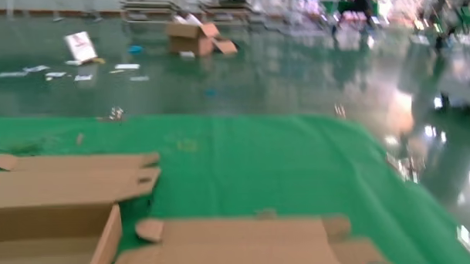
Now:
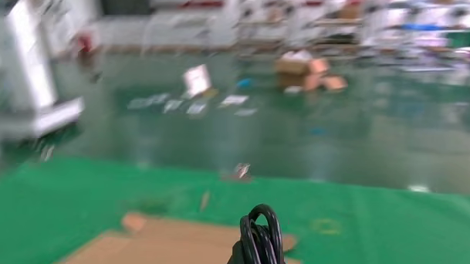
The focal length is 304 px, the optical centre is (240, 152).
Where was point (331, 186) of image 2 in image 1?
[197, 118]
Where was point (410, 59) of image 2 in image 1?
[294, 25]
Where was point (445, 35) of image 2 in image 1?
[321, 3]
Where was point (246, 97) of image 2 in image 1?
[138, 65]
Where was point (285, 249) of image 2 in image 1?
[147, 162]
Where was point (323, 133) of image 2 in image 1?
[218, 95]
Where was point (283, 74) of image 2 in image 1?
[175, 38]
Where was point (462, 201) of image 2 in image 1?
[295, 119]
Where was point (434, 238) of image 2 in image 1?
[269, 143]
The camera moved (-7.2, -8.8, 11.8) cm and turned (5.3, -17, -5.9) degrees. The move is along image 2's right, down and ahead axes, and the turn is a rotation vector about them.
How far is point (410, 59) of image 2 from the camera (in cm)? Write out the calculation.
Match in image 1: (294, 25)
Lens distortion: small
Without the rotation = (294, 25) rotated by (-5.3, 17, 5.9) degrees = (404, 57)
Shift in x = 404 - 410 = -6 px, too small to triangulate
Depth ≈ 579.2 cm
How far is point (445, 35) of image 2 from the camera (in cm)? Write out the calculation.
Match in image 1: (321, 3)
Lens distortion: small
Without the rotation = (321, 3) rotated by (-5.3, 17, 5.9) degrees = (439, 33)
Shift in x = 439 - 445 = -6 px, too small to triangulate
Depth ≈ 545.7 cm
